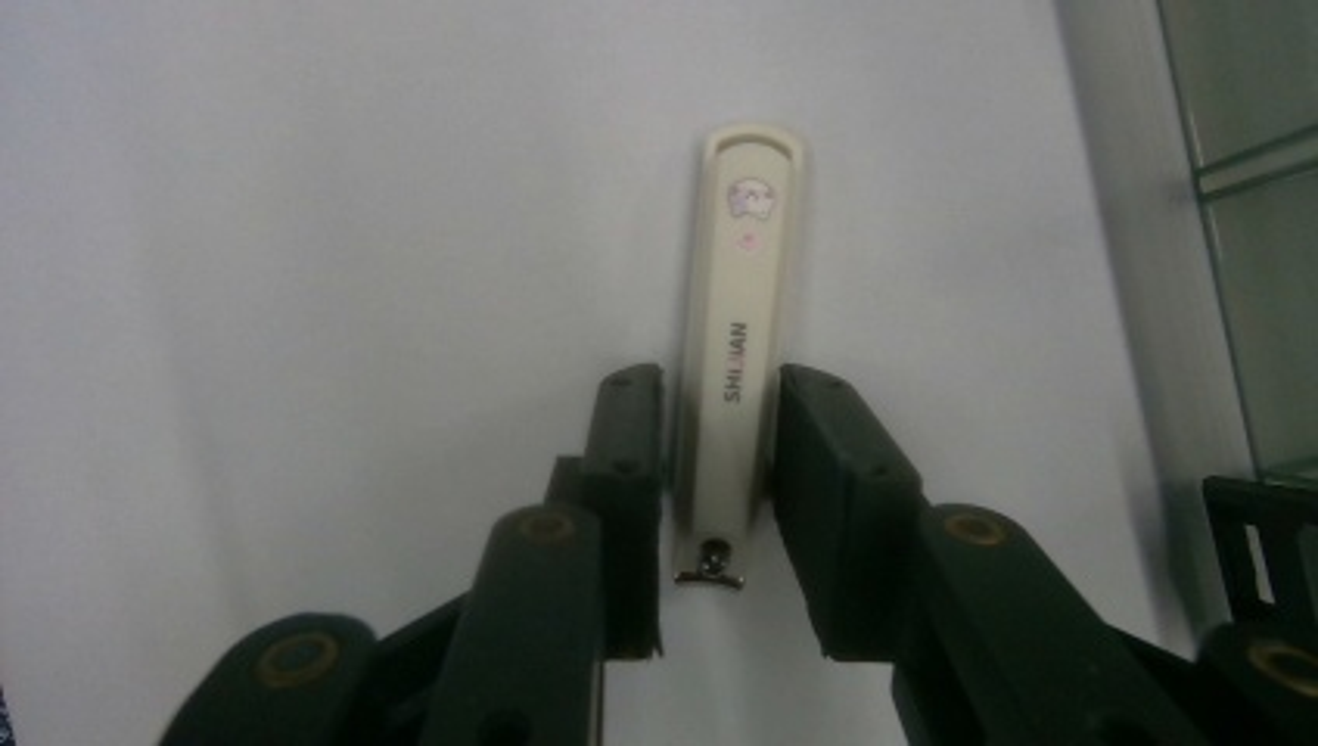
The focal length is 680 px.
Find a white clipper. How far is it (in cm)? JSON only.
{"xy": [753, 150], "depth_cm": 10.3}
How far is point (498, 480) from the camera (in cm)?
11.1
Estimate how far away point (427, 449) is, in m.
0.11
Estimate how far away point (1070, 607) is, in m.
0.05
